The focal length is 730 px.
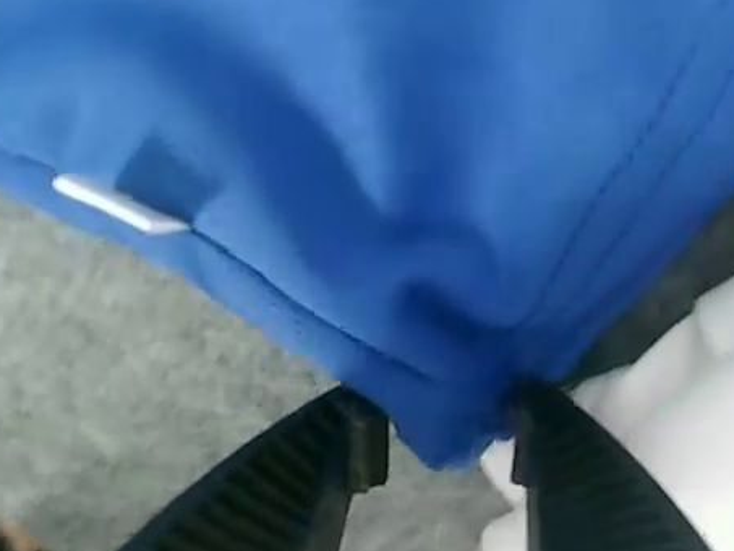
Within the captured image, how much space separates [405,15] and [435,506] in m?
0.109

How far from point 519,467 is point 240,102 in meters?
0.070

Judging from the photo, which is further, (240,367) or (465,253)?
(240,367)

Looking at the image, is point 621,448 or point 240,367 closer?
point 621,448

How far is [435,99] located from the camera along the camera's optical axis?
10.5 cm

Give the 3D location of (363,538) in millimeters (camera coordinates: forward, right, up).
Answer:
(178, -1, -64)

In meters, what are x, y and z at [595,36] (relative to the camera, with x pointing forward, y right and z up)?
(0.094, 0.030, 0.031)

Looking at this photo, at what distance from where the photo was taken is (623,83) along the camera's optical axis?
9.5 centimetres

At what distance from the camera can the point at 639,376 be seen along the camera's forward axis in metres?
0.116

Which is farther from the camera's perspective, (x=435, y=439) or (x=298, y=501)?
(x=435, y=439)

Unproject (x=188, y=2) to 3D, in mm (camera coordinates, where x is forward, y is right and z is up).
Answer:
(110, -26, 40)

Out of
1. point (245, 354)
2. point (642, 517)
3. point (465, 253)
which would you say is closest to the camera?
point (642, 517)

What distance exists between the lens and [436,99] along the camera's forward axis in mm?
105

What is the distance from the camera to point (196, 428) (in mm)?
169

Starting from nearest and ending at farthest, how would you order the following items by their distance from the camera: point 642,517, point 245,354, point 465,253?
1. point 642,517
2. point 465,253
3. point 245,354

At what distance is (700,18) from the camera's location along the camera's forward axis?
0.089m

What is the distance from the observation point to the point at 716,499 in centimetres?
11.0

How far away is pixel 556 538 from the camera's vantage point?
9.0 cm

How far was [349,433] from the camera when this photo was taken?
12.0 cm

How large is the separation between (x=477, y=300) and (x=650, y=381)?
0.031 meters

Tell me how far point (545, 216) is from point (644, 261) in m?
0.017

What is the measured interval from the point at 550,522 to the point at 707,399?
0.111 ft

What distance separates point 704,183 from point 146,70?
0.084 metres
